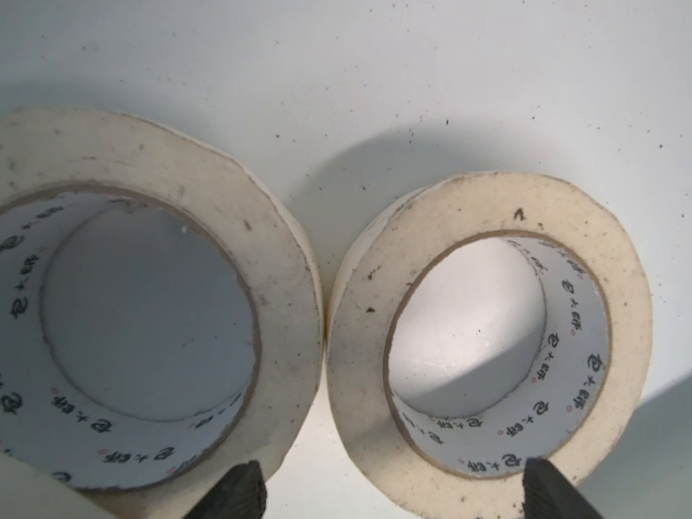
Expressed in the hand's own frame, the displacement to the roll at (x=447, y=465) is 16 mm to the right, 25 mm down and 14 mm forward.
